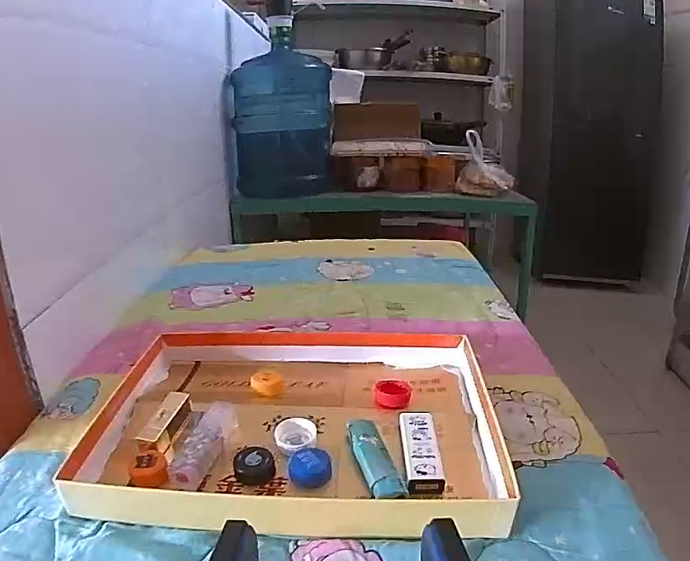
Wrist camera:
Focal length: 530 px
What's the camera depth reading for the point at x=345, y=230 in feet? Answer: 6.8 feet
Report the depth value at the point at x=19, y=103. Give it in feet. Answer: 1.3 feet
Length of the straight line joining the point at x=526, y=438 and the point at x=310, y=130 in feet? Answer: 3.7 feet
Is it the point at x=590, y=207 or the point at x=526, y=438 that's farther from the camera? Answer: the point at x=590, y=207
Does the point at x=227, y=445 or the point at x=310, y=130 sit farther from the camera? Answer: the point at x=310, y=130
The point at x=345, y=230 to the point at x=227, y=445, how far in feet? Answer: 5.7 feet
